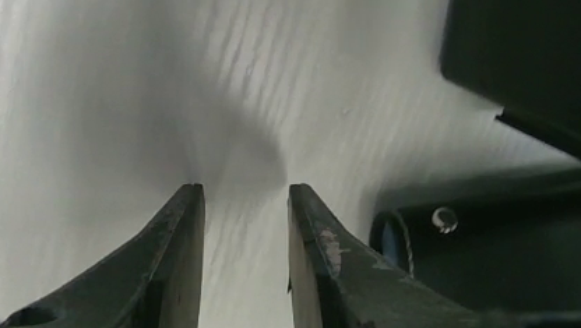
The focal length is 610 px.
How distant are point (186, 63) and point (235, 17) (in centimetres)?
1.6

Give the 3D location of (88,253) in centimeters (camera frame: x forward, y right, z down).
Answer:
(15.0, -5.1, 2.2)

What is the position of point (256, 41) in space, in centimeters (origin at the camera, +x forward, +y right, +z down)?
(14.3, -0.8, -3.0)

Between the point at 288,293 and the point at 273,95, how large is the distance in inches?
2.32

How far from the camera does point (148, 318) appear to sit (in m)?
0.075

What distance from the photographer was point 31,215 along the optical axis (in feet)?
0.463

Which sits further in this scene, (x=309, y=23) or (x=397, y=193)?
(x=397, y=193)

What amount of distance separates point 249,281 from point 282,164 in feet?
0.115

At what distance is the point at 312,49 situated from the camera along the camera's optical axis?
5.85 inches

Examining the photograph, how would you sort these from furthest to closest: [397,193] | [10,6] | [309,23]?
[397,193] > [309,23] > [10,6]

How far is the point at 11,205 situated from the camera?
0.139 metres

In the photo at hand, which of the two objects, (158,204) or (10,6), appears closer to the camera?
(10,6)

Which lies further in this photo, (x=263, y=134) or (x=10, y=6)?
(x=263, y=134)

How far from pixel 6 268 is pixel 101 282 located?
7.2 centimetres

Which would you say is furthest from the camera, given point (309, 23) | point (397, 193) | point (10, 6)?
point (397, 193)

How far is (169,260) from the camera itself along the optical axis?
0.096 metres

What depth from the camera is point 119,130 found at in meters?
0.140

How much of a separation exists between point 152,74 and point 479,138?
9.5cm

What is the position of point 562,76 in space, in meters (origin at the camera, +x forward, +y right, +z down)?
(0.118, 0.052, -0.017)

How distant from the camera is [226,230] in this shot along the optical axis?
0.160 m

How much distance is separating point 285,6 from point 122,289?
83 millimetres

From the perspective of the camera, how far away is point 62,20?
0.416 ft

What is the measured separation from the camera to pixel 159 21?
134mm
